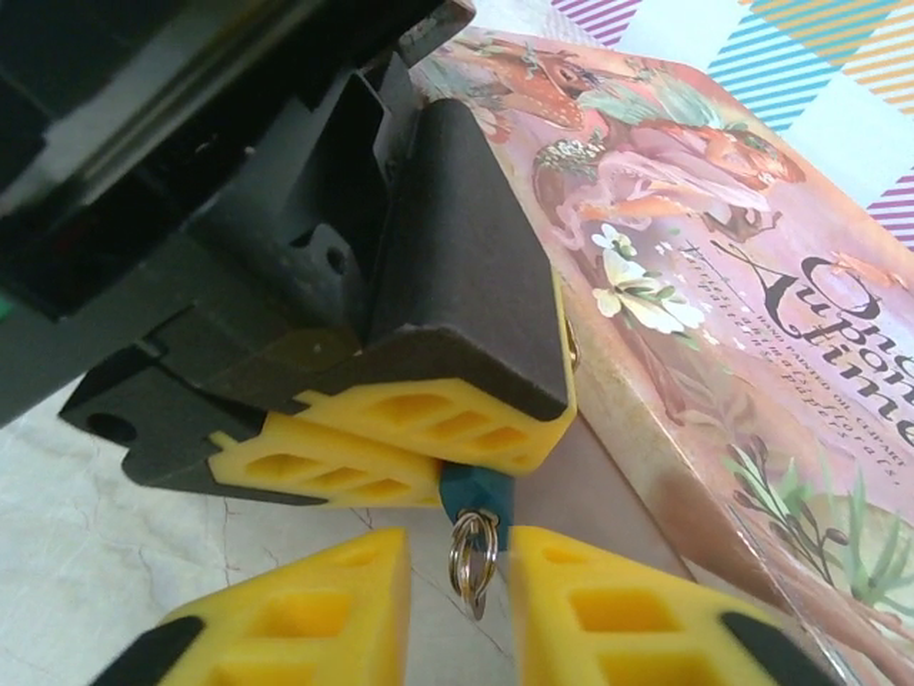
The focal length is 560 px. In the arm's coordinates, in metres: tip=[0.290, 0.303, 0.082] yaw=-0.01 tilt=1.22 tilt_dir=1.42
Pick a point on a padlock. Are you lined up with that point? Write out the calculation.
Padlock: pixel (474, 492)
Spot straight below the gripper: (442, 574)
Error right in the image ≈ 0.002 m
Error up in the image ≈ 0.011 m
Image right, in the arm's axes = (cos(yaw), sin(yaw)) = (cos(-0.01), sin(-0.01)) = (1.000, -0.010)
Image up, in the arm's axes = (-sin(yaw), cos(yaw)) = (0.010, 1.000)
Move = error right · image right + error up · image up = 0.002 · (1.000, -0.010) + 0.011 · (0.010, 1.000) = (0.002, 0.011) m
Goal = tip + move = (0.290, 0.303) + (0.002, 0.011) = (0.292, 0.314) m
Distance to move = √(0.002² + 0.011²) = 0.011 m
Lined up (within 0.02 m)? 0.011 < 0.02, so yes
